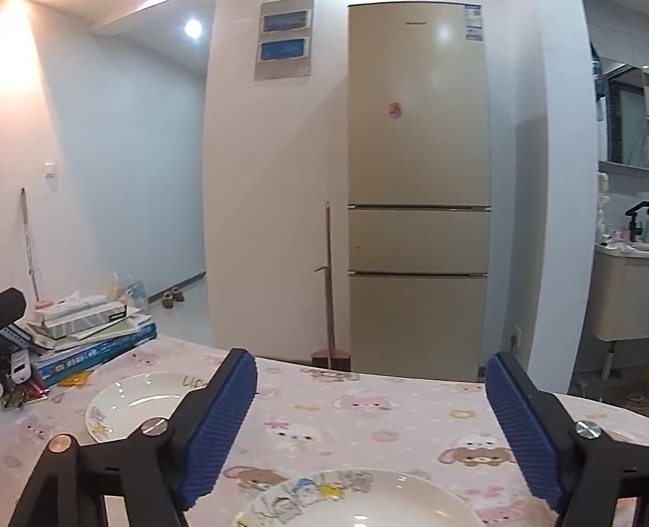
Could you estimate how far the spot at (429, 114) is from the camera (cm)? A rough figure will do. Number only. 118
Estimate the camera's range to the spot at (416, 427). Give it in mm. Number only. 422
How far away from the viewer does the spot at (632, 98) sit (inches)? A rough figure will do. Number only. 51
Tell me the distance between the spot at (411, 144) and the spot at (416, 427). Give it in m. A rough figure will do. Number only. 1.04
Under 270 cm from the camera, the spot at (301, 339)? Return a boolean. True
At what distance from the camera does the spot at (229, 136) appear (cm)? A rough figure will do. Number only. 189
